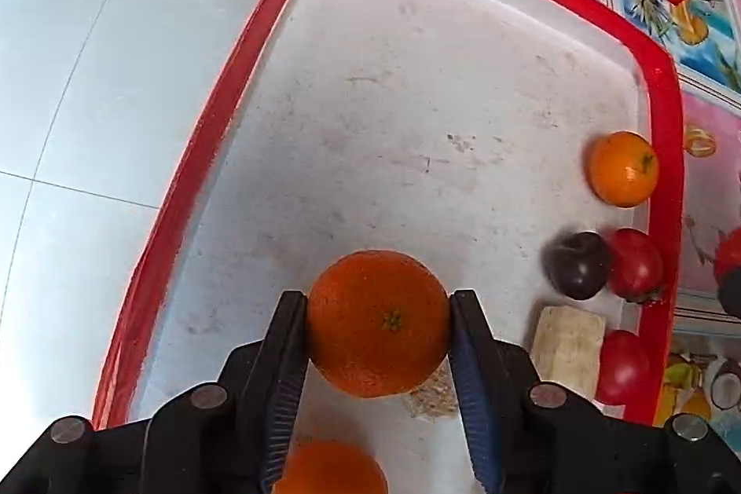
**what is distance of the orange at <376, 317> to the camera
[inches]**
4.0 in

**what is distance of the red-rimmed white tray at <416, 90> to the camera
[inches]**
8.1 in

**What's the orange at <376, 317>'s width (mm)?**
32 mm

